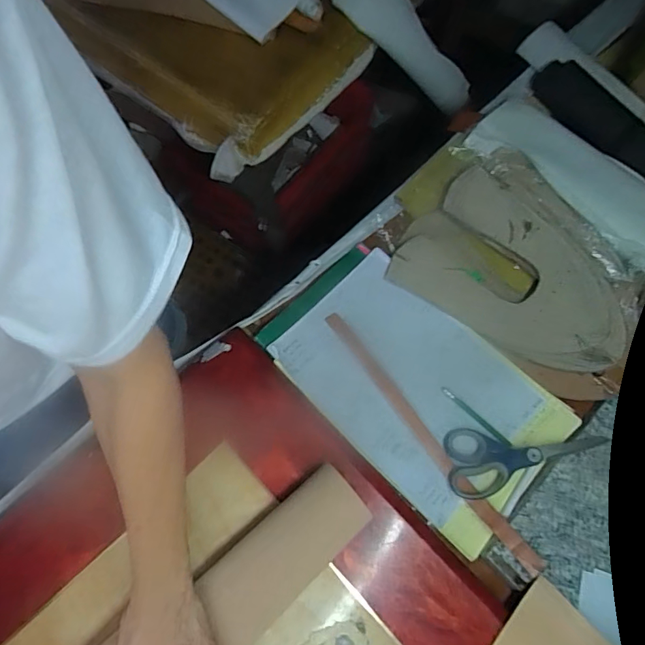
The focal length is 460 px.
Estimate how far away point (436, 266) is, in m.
0.63
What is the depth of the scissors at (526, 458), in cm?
55.3
